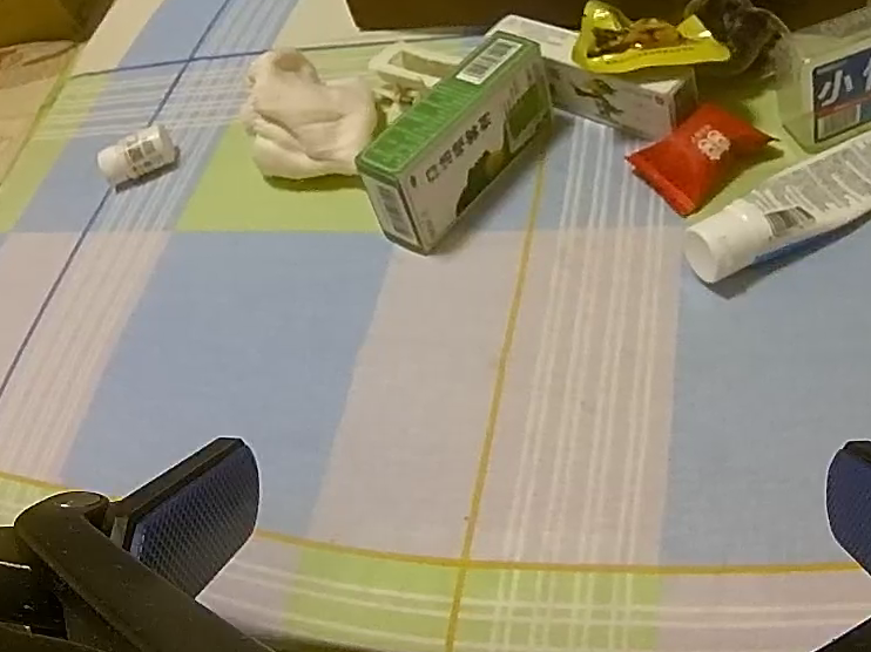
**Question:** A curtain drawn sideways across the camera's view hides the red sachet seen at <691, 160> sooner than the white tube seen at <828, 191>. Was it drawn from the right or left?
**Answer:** left

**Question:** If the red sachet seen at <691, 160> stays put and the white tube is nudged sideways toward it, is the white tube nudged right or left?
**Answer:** left

